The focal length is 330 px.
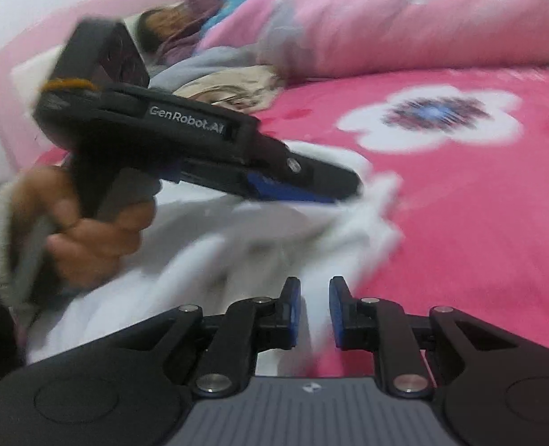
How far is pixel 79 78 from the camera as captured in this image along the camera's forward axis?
141 millimetres

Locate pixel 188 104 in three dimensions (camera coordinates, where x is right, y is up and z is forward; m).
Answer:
(-0.037, 0.048, 0.130)

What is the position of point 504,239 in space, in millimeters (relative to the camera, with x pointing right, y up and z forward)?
(152, -13, 184)

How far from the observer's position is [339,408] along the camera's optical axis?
0.168 feet

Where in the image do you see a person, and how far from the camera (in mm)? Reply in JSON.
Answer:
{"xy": [163, 28], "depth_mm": 1160}

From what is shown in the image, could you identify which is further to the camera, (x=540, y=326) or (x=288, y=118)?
(x=288, y=118)

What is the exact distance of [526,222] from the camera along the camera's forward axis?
0.188 m

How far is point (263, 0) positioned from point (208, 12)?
2.133 feet

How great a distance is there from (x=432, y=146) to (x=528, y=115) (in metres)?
0.154

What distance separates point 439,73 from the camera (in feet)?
1.624

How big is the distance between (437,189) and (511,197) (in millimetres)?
65

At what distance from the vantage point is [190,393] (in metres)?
0.058

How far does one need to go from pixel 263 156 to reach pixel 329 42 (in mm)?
554

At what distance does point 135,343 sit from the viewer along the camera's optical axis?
7.3 cm

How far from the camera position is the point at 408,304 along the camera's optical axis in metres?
0.171

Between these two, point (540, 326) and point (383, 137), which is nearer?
point (540, 326)

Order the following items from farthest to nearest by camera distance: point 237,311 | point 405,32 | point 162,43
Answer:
point 162,43
point 405,32
point 237,311

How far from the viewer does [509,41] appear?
1.324 ft
